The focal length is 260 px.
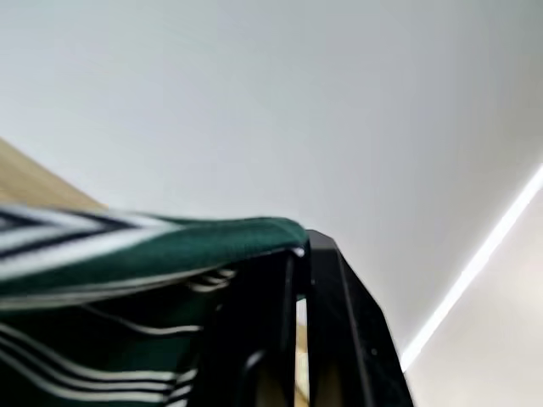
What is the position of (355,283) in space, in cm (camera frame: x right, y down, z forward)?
(2.0, 1.6, 6.4)

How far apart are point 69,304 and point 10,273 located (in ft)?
0.072

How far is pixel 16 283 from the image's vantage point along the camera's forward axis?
0.085 meters

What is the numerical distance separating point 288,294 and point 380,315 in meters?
0.022

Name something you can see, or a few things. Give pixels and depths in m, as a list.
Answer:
- T-shirt (170,245): 0.067 m

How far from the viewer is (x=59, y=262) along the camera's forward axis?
0.088m

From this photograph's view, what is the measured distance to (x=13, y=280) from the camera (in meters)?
0.086

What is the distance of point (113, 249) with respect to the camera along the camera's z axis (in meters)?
0.082

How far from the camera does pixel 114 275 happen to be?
81 millimetres

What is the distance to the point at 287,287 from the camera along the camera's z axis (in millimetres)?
62

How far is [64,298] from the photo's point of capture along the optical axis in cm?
8.8

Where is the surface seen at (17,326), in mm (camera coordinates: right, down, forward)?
(-114, 47, 112)

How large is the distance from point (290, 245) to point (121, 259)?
0.051 metres

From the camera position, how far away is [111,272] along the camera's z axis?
0.081 meters
